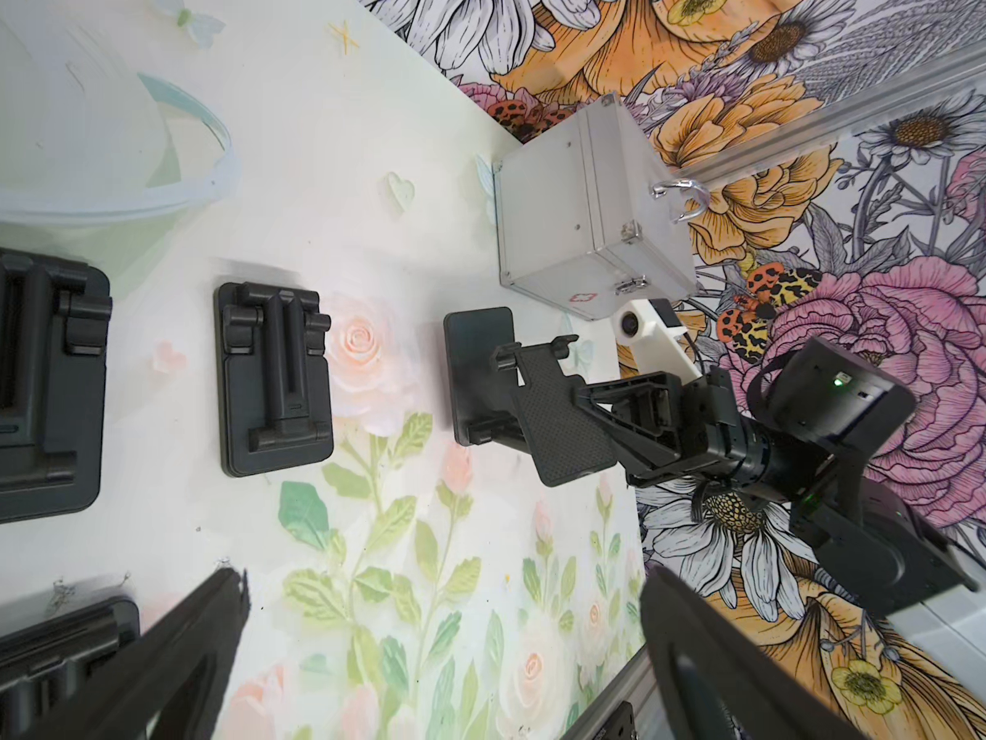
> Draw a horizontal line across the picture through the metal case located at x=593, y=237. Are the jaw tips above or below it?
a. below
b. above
a
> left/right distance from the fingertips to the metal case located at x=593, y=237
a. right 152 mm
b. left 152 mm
a
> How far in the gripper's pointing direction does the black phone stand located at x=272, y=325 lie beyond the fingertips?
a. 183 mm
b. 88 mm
a
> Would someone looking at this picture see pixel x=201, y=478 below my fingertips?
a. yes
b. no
b
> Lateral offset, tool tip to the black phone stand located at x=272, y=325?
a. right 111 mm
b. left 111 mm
b
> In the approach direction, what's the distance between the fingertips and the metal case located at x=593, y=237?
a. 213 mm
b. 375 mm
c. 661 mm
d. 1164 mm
b
